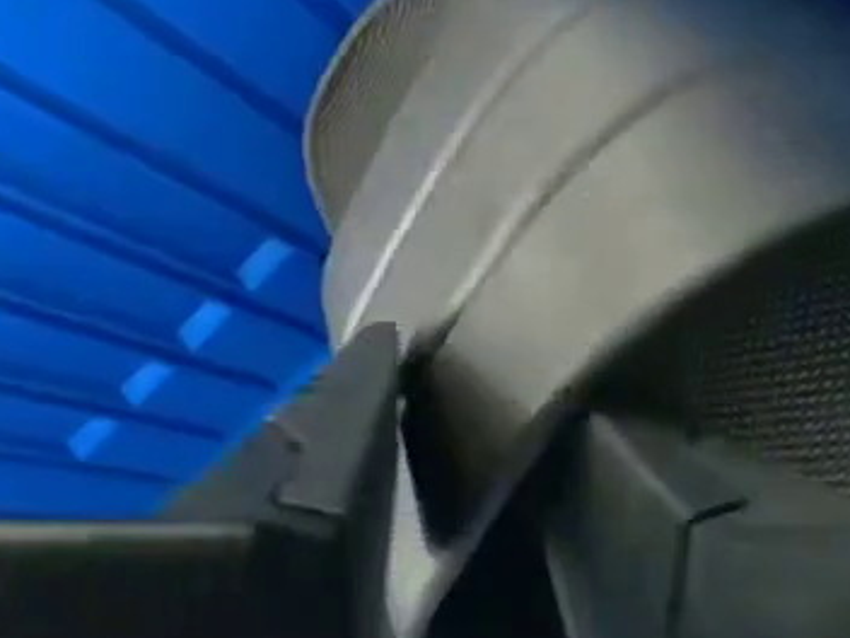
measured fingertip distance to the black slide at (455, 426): 20 millimeters.
